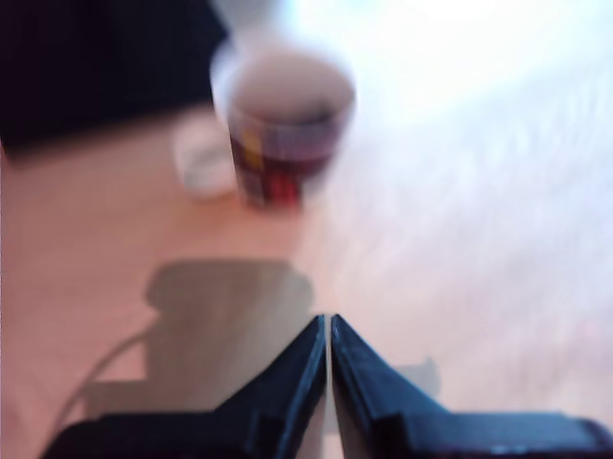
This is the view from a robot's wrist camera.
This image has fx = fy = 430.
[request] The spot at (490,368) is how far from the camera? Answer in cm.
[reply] 25 centimetres
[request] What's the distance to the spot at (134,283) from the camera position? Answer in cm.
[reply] 25 centimetres
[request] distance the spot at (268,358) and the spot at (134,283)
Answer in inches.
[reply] 3 inches
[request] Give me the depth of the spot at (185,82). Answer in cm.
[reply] 32 centimetres
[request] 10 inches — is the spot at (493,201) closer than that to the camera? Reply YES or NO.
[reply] NO
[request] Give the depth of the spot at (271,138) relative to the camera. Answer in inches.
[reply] 9 inches
